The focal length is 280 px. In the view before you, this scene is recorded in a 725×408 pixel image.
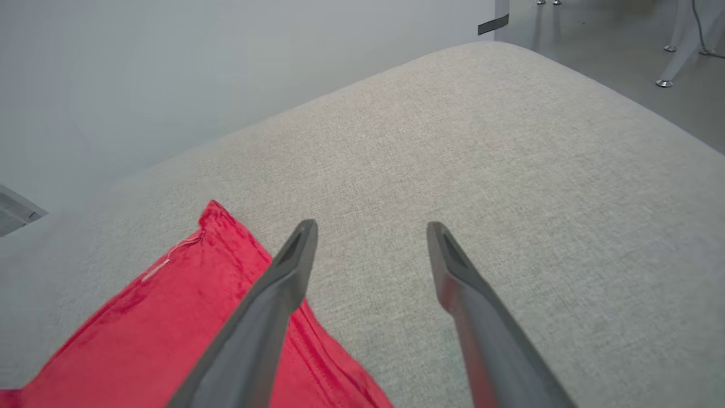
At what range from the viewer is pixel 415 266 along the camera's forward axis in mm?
187

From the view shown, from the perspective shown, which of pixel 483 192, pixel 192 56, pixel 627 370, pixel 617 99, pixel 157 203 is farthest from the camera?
pixel 192 56

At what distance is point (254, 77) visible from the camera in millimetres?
558

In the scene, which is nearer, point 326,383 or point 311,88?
point 326,383

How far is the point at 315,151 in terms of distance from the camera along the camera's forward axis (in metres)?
0.296

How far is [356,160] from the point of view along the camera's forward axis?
26.8 centimetres

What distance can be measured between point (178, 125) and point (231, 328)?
2.221ft

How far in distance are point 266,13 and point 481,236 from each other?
1.729ft

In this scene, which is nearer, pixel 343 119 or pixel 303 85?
pixel 343 119

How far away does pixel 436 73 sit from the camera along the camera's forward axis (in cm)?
34.8

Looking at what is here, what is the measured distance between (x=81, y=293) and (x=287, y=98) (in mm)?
480

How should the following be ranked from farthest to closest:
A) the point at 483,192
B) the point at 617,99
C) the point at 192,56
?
the point at 192,56, the point at 617,99, the point at 483,192

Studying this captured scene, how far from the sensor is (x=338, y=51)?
55.3 cm

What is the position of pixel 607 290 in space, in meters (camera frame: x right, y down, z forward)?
(0.138, 0.049, 0.151)

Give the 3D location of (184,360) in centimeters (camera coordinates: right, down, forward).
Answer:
(-11.8, 10.6, 18.2)

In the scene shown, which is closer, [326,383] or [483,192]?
[326,383]

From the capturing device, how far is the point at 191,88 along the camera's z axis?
548mm

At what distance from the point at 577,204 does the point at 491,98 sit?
0.148 meters

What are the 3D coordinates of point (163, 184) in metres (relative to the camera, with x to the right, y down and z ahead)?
(-0.246, -0.023, 0.342)

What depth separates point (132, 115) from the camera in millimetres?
563

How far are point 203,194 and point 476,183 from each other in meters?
0.275

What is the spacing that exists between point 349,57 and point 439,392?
0.583 metres

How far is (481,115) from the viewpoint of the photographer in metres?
0.271
